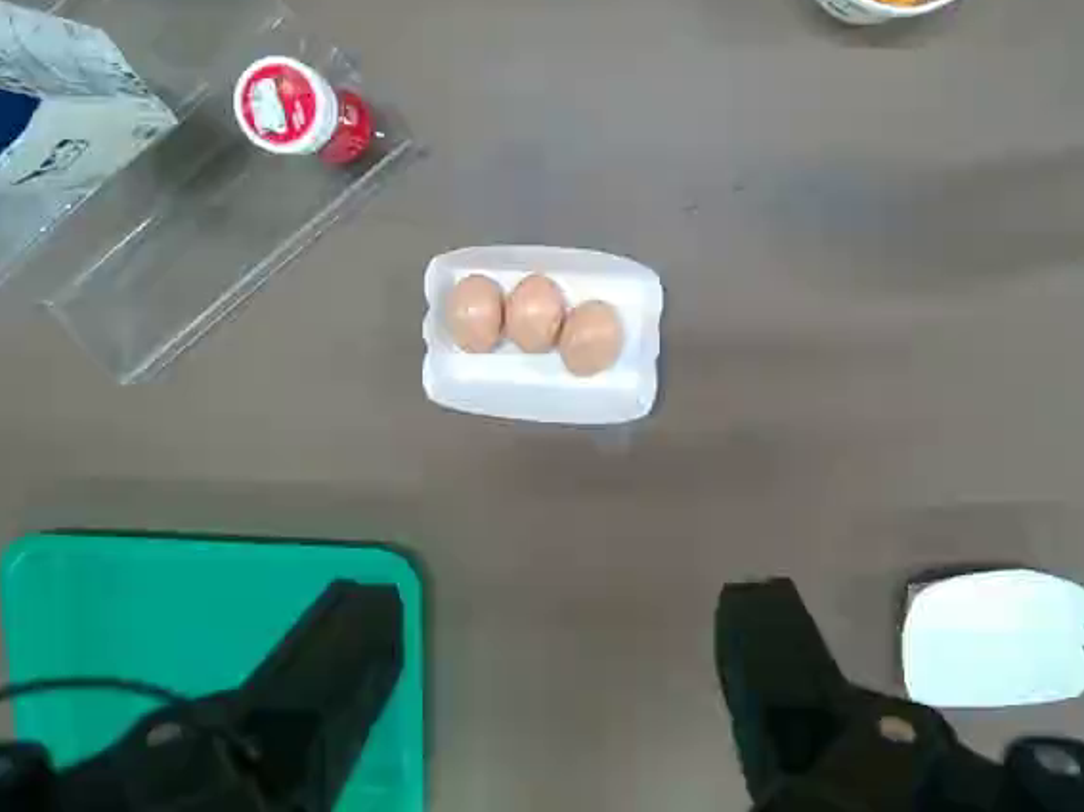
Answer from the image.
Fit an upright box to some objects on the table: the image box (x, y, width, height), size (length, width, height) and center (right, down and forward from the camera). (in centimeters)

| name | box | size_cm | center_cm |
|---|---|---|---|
| white plastic container | [423, 246, 240, 178] | [17.2, 12.8, 2.6] | [0.1, -5.3, 55.5] |

